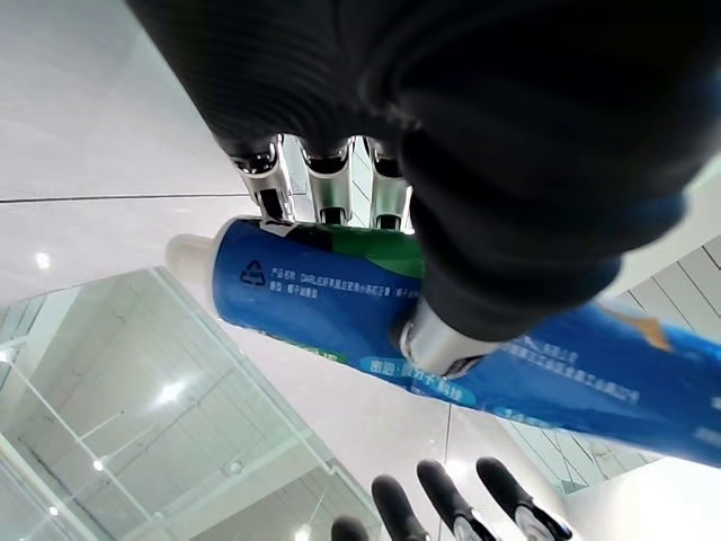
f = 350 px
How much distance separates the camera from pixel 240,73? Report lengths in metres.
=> It's roughly 0.066 m from the lens.
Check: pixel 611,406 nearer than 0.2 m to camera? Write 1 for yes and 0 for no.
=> 1
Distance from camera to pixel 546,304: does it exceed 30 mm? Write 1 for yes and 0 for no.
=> 1
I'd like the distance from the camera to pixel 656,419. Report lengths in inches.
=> About 3.6 in from the camera.
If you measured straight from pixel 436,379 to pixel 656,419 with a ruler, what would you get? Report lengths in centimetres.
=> About 5.8 cm, straight-line.
